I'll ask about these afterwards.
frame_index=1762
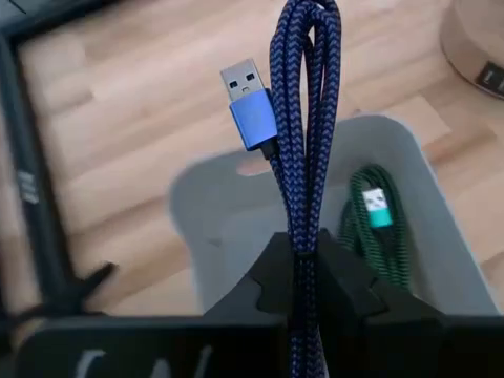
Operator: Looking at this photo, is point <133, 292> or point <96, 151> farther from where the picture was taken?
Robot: point <96, 151>
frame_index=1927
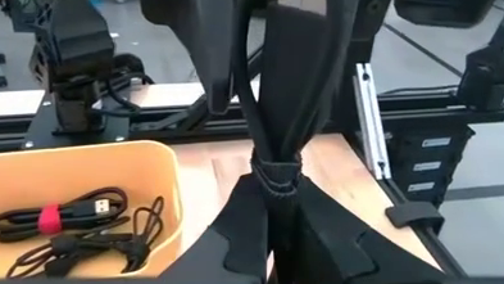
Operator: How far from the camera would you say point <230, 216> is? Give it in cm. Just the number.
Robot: 8.1
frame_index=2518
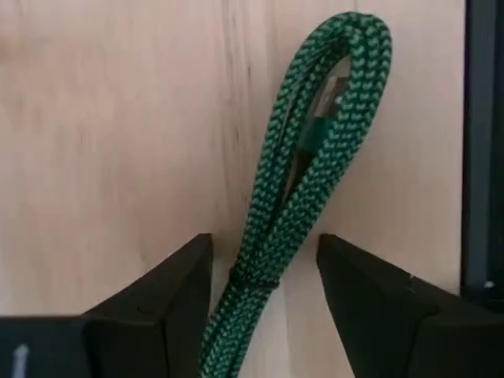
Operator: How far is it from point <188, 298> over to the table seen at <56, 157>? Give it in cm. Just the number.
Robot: 6.7
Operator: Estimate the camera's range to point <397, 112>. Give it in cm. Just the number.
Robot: 10.6
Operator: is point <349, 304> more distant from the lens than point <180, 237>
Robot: No.
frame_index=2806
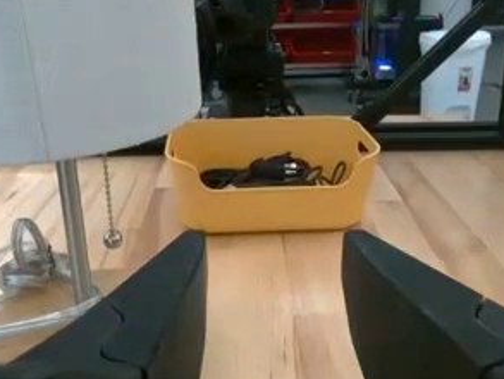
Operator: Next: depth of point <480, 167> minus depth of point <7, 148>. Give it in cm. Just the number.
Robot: 48.1
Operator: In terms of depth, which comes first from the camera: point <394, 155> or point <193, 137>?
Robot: point <193, 137>
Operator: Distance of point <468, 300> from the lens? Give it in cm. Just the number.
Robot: 7.7
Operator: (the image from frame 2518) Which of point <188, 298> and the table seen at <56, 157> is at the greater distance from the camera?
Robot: table seen at <56, 157>
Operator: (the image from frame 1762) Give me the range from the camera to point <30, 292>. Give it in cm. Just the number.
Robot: 26.6
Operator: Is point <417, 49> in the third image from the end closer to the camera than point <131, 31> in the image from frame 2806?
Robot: No.
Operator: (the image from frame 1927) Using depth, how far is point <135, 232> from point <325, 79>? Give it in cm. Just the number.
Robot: 34.8
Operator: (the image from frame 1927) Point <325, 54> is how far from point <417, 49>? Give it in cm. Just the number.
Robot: 356.4
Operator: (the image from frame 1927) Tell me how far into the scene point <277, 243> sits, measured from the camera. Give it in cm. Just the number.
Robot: 9.3
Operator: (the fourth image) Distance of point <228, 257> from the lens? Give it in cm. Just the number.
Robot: 50.5
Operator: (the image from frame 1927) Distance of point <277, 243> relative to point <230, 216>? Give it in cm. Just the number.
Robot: 1.8
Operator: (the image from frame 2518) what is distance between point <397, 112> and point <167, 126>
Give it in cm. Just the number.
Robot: 7.1
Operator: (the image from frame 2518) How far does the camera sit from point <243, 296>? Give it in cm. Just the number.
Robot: 10.7
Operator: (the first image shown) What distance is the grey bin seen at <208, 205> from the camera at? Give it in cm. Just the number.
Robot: 22.5
